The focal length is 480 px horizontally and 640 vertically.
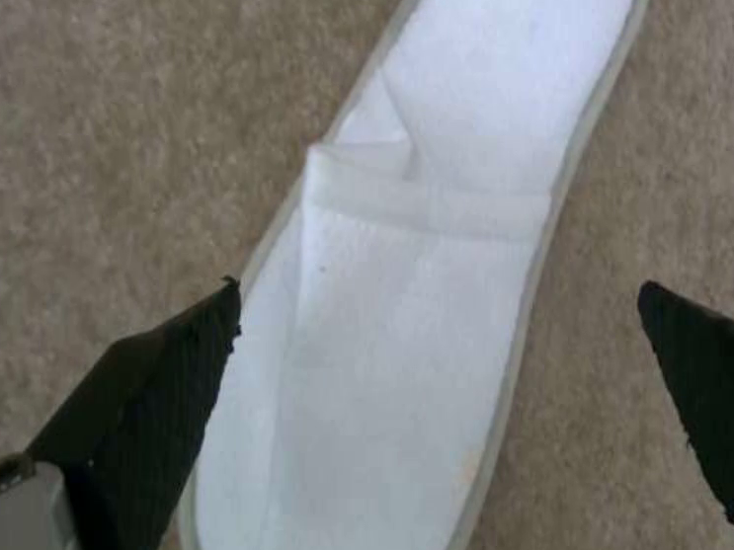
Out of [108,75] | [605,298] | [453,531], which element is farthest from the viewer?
[108,75]

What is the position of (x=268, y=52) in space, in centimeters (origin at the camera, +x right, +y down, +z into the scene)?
(-4.3, -7.3, 21.6)

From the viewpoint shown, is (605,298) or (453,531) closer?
(453,531)

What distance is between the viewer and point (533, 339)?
191 mm

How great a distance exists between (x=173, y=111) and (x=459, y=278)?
136 mm

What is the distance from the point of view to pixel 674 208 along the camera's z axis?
0.632ft

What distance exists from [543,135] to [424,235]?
0.056 metres

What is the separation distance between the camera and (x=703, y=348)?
0.309 feet

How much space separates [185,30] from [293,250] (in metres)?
0.103

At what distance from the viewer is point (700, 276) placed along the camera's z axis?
0.618 ft

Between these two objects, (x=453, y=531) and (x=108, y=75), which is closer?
(x=453, y=531)

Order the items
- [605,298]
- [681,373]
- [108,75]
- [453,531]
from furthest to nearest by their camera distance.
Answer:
[108,75]
[605,298]
[453,531]
[681,373]

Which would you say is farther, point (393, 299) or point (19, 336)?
point (19, 336)

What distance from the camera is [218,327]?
11.4 centimetres

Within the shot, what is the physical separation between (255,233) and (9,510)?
14.4 centimetres

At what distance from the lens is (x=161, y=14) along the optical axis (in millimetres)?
222

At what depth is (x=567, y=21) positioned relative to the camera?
7.22 inches

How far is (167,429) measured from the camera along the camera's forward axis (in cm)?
9.1

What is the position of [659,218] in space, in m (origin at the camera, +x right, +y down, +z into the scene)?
(0.123, -0.018, 0.192)

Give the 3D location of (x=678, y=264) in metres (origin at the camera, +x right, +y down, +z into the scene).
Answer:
(0.130, -0.004, 0.190)

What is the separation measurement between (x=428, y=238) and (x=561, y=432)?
8.0 cm

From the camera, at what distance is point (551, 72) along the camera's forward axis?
0.595 ft
